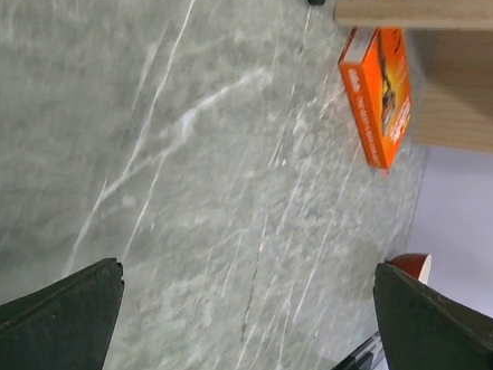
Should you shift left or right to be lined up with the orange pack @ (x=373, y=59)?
right
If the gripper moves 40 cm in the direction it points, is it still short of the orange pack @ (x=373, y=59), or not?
no
